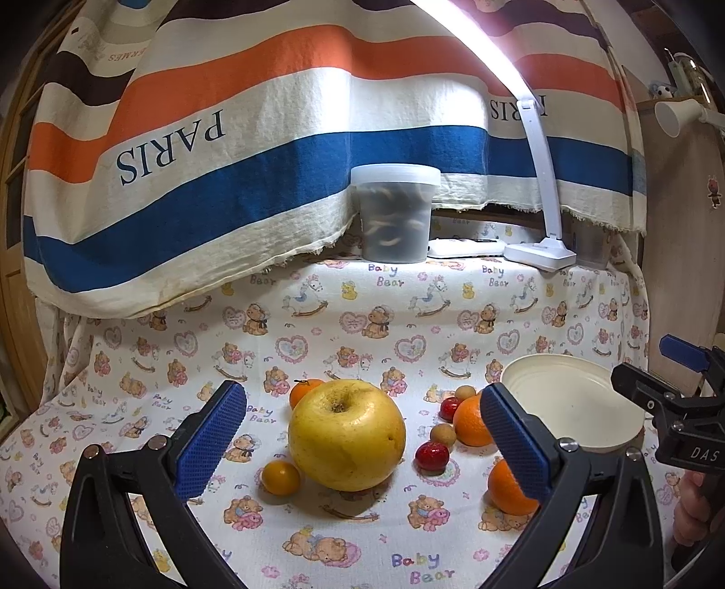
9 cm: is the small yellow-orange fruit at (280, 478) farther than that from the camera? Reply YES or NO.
YES
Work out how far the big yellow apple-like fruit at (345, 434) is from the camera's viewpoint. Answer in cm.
around 15.4 cm
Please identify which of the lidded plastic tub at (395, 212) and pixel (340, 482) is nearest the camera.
pixel (340, 482)
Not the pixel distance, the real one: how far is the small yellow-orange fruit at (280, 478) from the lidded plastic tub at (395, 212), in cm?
around 26.4 cm
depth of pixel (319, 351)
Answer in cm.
around 30.0 cm
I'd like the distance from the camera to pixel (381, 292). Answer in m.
around 0.285 m
